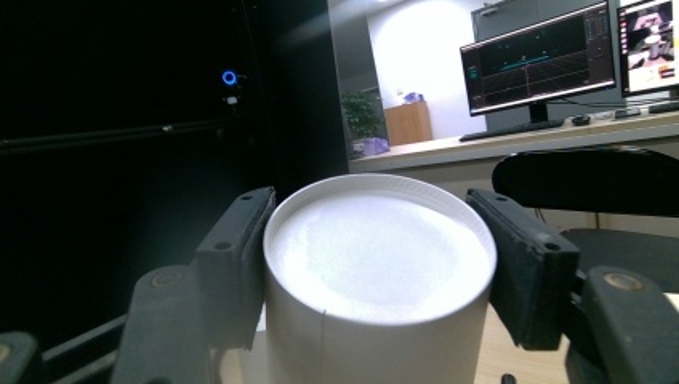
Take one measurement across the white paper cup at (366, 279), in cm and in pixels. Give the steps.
Actual size: about 4.9 cm
Edges: (268, 279), (490, 279)
Size in pixels = 490 - 268 = 222 px
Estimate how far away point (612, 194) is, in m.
0.78
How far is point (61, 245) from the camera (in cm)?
110.1
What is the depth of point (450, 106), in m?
4.57
